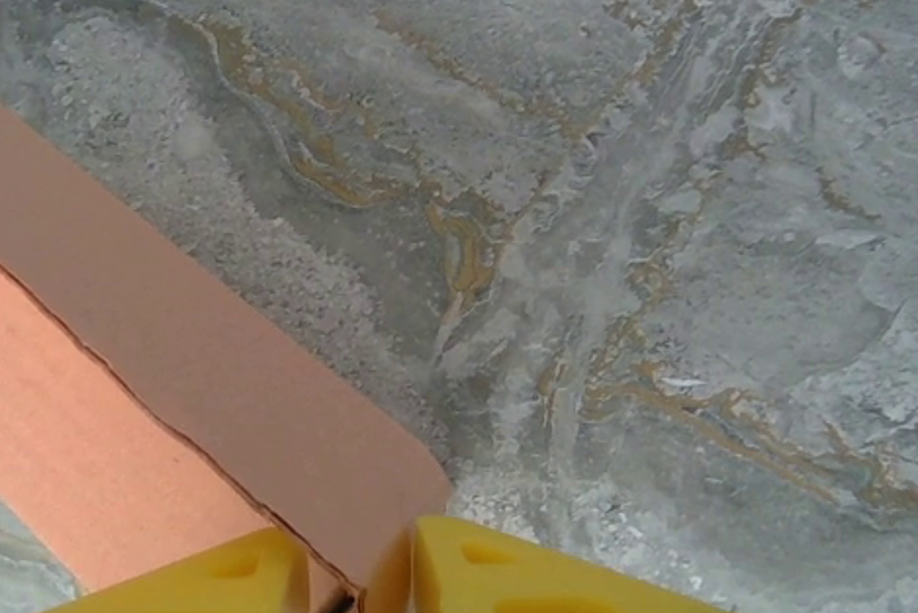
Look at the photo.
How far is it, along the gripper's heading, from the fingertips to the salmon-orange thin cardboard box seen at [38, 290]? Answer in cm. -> 3.9 centimeters
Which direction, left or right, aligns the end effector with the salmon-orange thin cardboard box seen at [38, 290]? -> left
